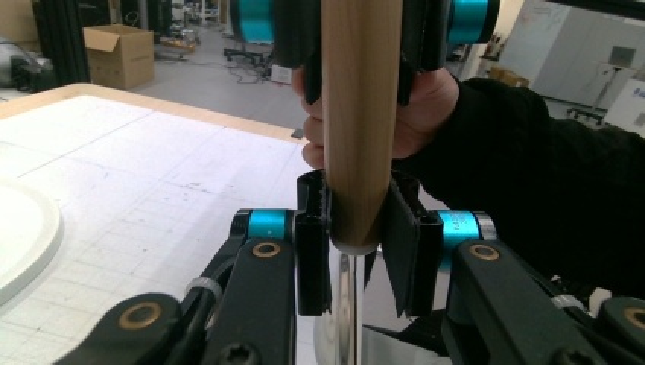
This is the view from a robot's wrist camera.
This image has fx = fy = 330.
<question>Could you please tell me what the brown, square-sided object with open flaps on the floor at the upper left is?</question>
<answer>A cardboard box</answer>
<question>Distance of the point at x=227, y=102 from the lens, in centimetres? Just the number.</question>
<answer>255.5</answer>
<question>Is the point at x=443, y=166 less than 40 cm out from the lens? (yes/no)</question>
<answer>yes</answer>
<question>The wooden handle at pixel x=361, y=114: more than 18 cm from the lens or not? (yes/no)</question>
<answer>no</answer>
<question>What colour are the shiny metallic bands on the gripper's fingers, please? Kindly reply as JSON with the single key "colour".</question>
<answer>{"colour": "turquoise"}</answer>
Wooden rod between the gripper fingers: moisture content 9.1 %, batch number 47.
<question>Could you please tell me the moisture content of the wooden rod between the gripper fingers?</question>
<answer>9.1 %</answer>
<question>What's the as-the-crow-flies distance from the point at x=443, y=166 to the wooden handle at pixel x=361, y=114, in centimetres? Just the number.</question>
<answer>16.5</answer>
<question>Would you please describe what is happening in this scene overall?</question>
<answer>A gripper's fingers are positioned around an upright wooden rod with a shiny metal part below it, while a person's hand is behind the rod. To the left is a white work surface marked with grid lines. The background looks like a workshop or lab, with equipment and boxes on a grey floor.</answer>
